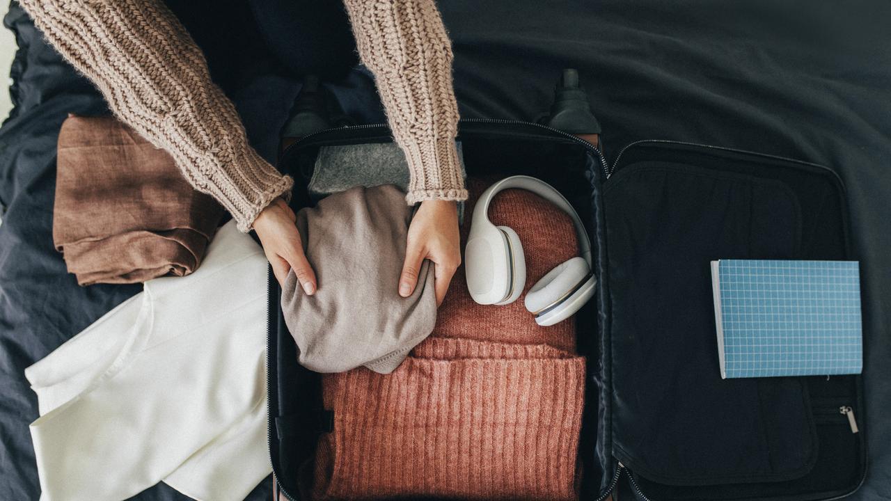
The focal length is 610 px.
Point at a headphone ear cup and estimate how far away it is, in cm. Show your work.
Position in the image: (514, 266)
Endpoints: (512, 229), (515, 300)
Size in pixels = sqrt((515 - 512)^2 + (300 - 229)^2) = 71 px
Actual size: about 9.0 cm
Distance = focal length * actual size / size in pixels = 610 * 9.0 / 71 = 77.3 cm
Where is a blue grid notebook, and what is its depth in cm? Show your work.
Position in the image: (786, 316)
Endpoints: (715, 309), (860, 323)
Size in pixels = sqrt((860 - 715)^2 + (323 - 309)^2) = 146 px
Actual size: about 20.4 cm
Distance = focal length * actual size / size in pixels = 610 * 20.4 / 146 = 85.2 cm
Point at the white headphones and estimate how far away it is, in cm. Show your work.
Position in the image: (509, 259)
Endpoints: (475, 208), (575, 311)
Size in pixels = sqrt((575 - 475)^2 + (311 - 208)^2) = 144 px
Actual size: about 18.4 cm
Distance = focal length * actual size / size in pixels = 610 * 18.4 / 144 = 77.9 cm
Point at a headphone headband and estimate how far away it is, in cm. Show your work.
Position in the image: (539, 192)
Endpoints: (487, 188), (587, 232)
Size in pixels = sqrt((587 - 487)^2 + (232 - 188)^2) = 109 px
Actual size: about 15.5 cm
Distance = focal length * actual size / size in pixels = 610 * 15.5 / 109 = 86.7 cm
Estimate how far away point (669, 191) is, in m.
0.86
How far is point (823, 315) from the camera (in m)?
0.88
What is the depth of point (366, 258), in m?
0.74
